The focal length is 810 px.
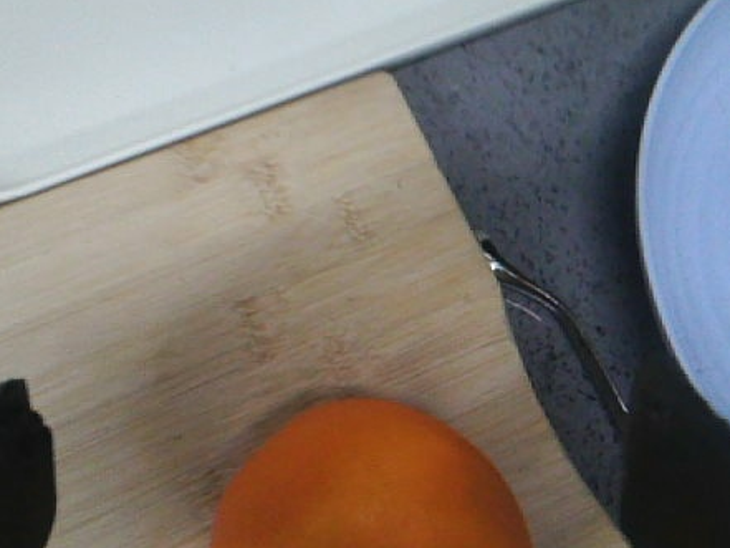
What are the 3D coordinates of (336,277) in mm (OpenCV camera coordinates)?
(-8, 1, 232)

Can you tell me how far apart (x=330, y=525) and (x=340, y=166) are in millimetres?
111

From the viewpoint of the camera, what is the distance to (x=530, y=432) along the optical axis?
22.3 cm

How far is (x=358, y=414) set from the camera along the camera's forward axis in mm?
191

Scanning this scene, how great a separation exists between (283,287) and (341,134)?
50 millimetres

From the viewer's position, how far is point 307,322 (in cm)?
22.8

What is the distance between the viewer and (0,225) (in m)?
0.23

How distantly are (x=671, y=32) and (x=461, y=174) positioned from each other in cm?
9.1

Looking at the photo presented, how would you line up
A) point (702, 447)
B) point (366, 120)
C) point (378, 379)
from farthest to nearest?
point (366, 120) > point (378, 379) > point (702, 447)

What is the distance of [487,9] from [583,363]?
4.64 inches

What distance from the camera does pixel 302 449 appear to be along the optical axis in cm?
18.5

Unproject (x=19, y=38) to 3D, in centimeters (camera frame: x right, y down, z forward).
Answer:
(-10.9, -7.4, 25.7)

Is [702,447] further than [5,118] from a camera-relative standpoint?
No

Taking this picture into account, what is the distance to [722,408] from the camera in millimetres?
227

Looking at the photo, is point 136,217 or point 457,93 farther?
point 457,93

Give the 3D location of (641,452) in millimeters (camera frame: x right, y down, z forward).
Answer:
(33, 22, 99)

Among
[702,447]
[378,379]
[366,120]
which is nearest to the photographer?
[702,447]

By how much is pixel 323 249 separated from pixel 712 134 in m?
0.13

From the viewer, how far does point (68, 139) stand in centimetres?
24.8

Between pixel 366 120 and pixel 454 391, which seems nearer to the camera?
pixel 454 391

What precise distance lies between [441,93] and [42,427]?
0.20m

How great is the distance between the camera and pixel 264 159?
0.24 meters

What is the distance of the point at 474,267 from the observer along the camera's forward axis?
0.773 feet
